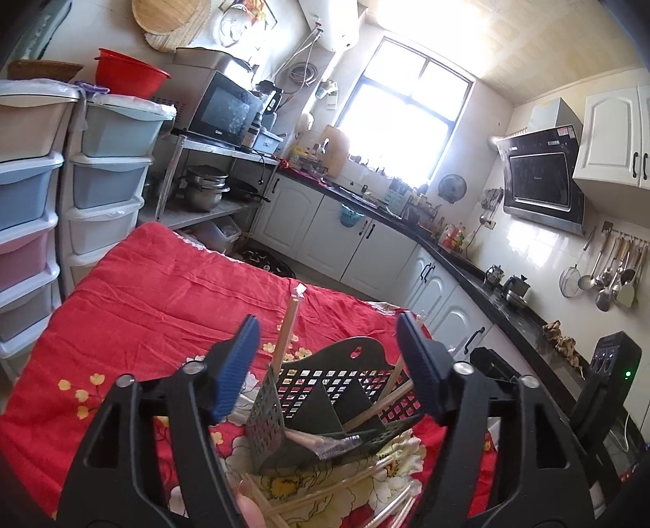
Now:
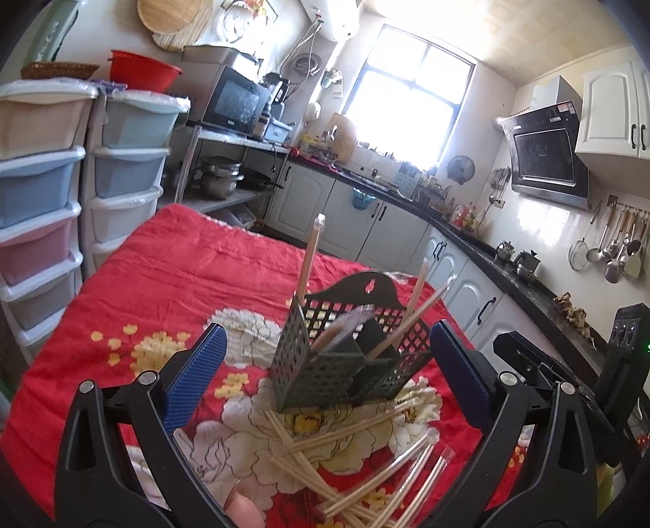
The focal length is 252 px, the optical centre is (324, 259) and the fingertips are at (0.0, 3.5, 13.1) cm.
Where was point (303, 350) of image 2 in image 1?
[282, 421]
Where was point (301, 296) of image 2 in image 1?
[277, 367]
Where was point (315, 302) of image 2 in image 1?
[293, 371]
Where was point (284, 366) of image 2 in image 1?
[262, 428]
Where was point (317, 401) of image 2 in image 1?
[295, 464]
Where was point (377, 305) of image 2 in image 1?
[362, 369]
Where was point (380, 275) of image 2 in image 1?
[368, 341]
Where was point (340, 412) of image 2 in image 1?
[319, 473]
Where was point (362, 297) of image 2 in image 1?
[346, 364]
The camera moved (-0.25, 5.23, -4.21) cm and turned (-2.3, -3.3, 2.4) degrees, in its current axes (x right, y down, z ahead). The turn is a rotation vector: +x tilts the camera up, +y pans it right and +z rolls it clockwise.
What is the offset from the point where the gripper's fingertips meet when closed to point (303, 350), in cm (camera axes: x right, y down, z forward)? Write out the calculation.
Match in image 1: (282, 421)
Lens distortion: too large to triangulate
Estimated depth ≈ 21.1 cm
Right of the camera ≈ -1.8 cm
Down from the camera ≈ 8.0 cm
Offset = (right, down, depth) − fingertips = (-1.8, 8.0, 21.1) − (0.0, 3.5, 13.1) = (-1.8, 4.5, 8.0) cm
Is that point where the fingertips would close? no
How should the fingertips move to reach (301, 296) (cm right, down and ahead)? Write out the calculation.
Match in image 1: (277, 367)
Lens distortion: too large to triangulate
Estimated depth ≈ 24.9 cm
Right of the camera = (x − centre x) × depth ÷ focal length = (301 − 324) × 24.9 ÷ 252 = -2.3 cm
Down from the camera = (y − centre y) × depth ÷ focal length = (296 − 259) × 24.9 ÷ 252 = 3.7 cm
Offset = (right, down, depth) − fingertips = (-2.3, 3.7, 24.9) − (0.0, 3.5, 13.1) = (-2.3, 0.2, 11.8) cm
Is that point where the fingertips would close? no
